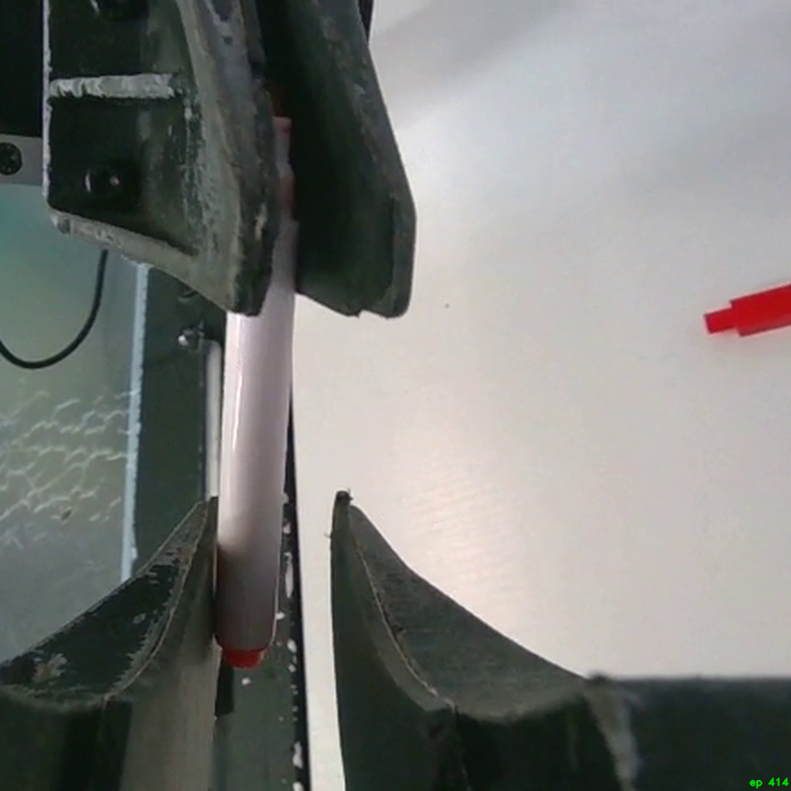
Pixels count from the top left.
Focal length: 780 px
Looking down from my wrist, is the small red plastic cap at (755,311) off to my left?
No
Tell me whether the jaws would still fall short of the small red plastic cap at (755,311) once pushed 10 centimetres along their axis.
Yes
